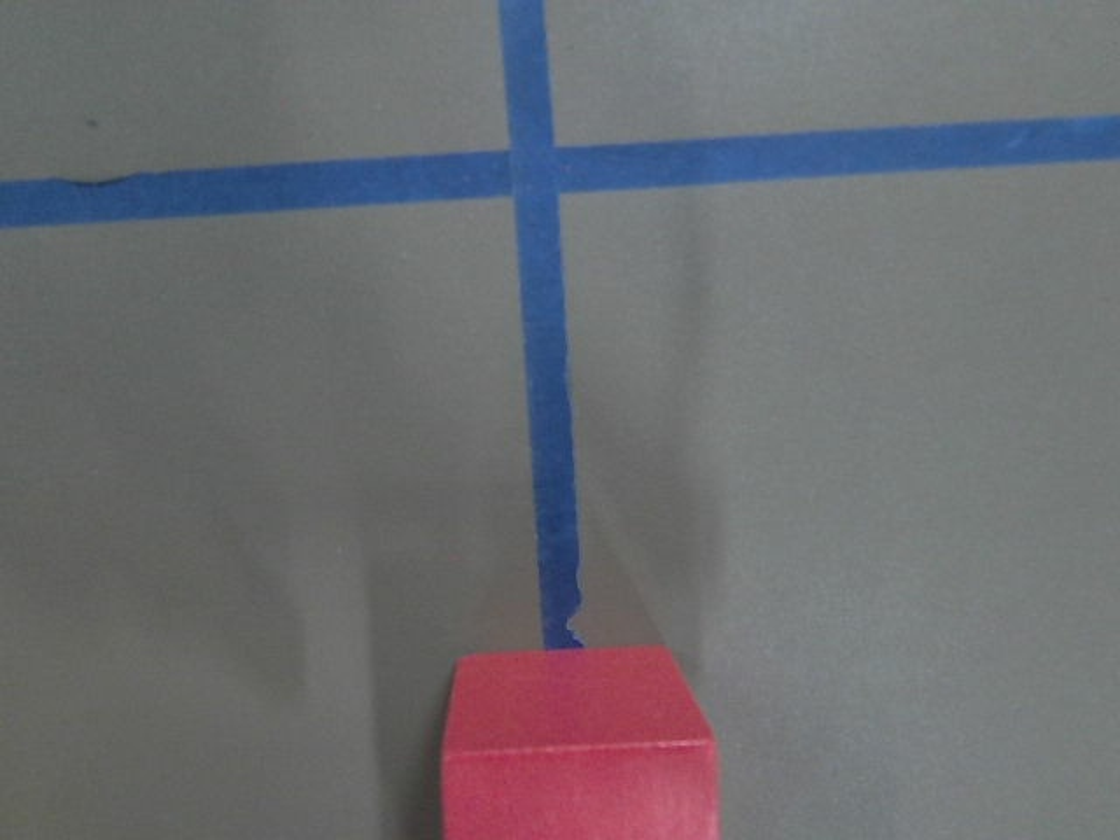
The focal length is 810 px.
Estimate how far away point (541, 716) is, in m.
0.16
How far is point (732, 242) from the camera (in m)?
0.18
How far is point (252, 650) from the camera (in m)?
0.19
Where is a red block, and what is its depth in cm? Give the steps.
Position in the image: (569, 744)
Edges: (443, 743), (714, 743)
Size in the image = 714 - 443 = 271 px
Physical size ≈ 4.9 cm
Distance from the camera = focal length * physical size / size in the image = 810 * 4.9 / 271 = 14.6 cm
